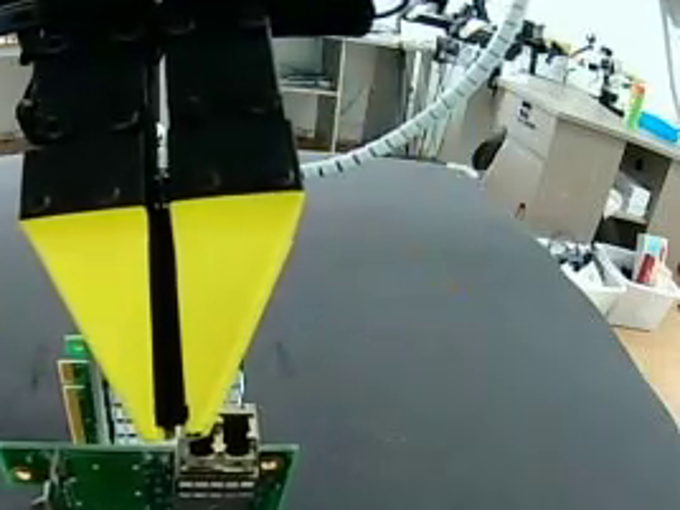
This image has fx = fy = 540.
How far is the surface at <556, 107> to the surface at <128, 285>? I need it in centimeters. 206.6 cm or so.
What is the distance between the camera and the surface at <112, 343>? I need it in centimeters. The depth is 8.3 cm.
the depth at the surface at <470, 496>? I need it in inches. It's about 11.1 in away.
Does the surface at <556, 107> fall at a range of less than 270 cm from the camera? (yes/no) yes
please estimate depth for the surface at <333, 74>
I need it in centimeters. About 270.6 cm.
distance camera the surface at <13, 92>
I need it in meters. Close to 2.546 m.
